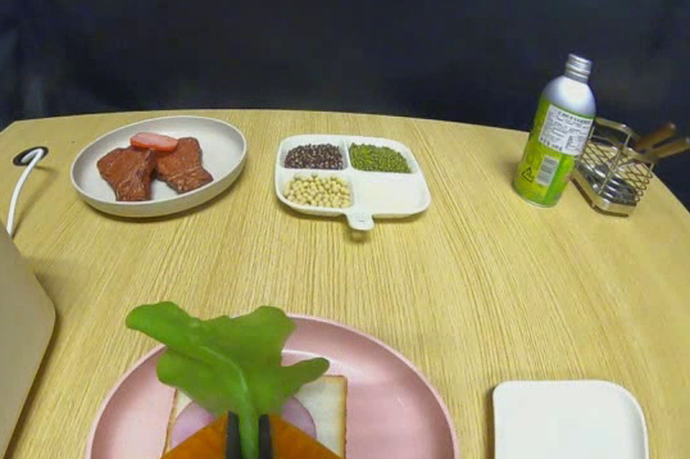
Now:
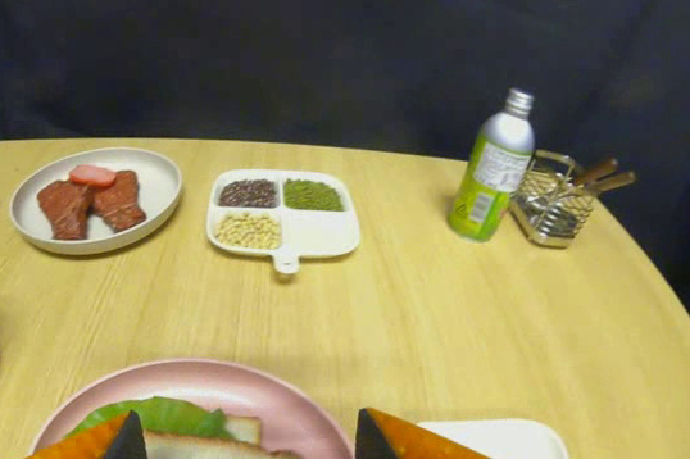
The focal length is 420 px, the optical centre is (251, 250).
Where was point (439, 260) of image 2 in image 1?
[508, 223]
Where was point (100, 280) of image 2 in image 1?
[167, 241]
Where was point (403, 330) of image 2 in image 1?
[479, 288]
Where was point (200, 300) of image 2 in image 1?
[273, 260]
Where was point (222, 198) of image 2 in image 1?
[288, 160]
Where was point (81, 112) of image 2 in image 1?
[134, 88]
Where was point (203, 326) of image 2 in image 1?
[278, 284]
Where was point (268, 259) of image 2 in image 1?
[341, 218]
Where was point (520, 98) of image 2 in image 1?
[579, 62]
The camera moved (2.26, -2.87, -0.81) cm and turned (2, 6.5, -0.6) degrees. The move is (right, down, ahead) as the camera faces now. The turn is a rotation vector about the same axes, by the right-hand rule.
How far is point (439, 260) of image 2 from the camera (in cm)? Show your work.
Match in image 1: (508, 223)
Lens distortion: too large to triangulate
Depth by eye ≈ 41.7 cm
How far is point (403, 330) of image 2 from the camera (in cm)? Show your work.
Match in image 1: (479, 288)
Lens distortion: too large to triangulate
Depth by eye ≈ 33.9 cm
